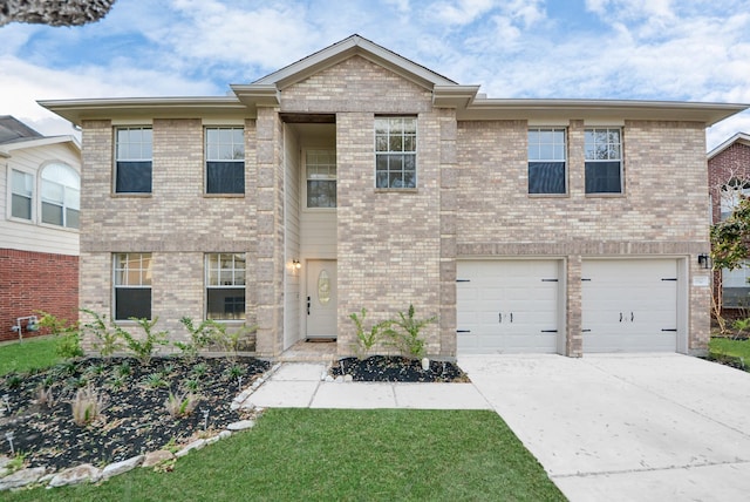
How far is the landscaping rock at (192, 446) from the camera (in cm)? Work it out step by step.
Opposite edges: (175, 454), (206, 440)
Physical span ≈ 38.2 cm
Span in pixels = √((206 − 175)² + (454 − 440)²) = 34 px
Focal length ≈ 330 px
Distance = focal length × physical span / span in pixels = 330 × 38.2 / 34 = 370.8 cm
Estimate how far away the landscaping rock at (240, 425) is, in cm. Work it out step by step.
Opposite edges: (226, 428), (254, 422)
Physical span ≈ 36.1 cm
Span in pixels = √((254 − 226)² + (428 − 422)²) = 29 px
Distance = focal length × physical span / span in pixels = 330 × 36.1 / 29 = 410.8 cm
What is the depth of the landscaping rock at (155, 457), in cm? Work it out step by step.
Opposite edges: (141, 465), (174, 455)
Physical span ≈ 35.5 cm
Span in pixels = √((174 − 141)² + (465 − 455)²) = 34 px
Distance = focal length × physical span / span in pixels = 330 × 35.5 / 34 = 344.6 cm
